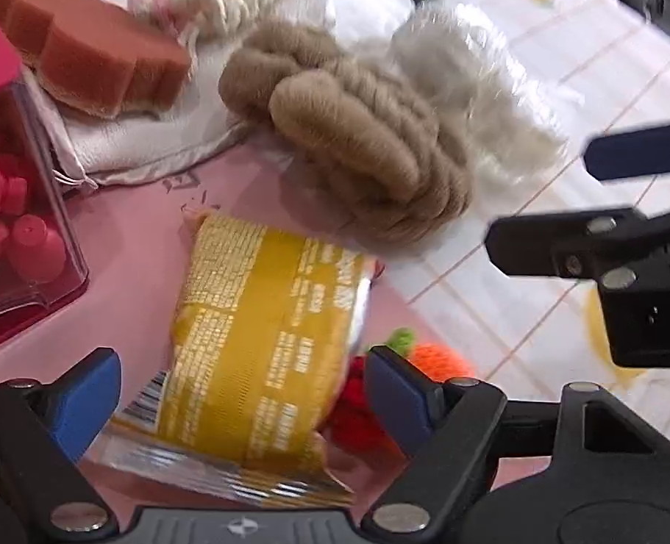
the point at (235, 2) depth (from camera): 26.6cm.
depth to the point at (667, 267): 9.4cm.
straight-line distance the point at (363, 86) to the point at (21, 259): 15.3cm.
viewer distance to the point at (363, 86): 21.9cm.
which farther the point at (121, 131) or the point at (11, 436): The point at (121, 131).
less depth (the point at (21, 259) vs the point at (600, 87)): The point at (21, 259).
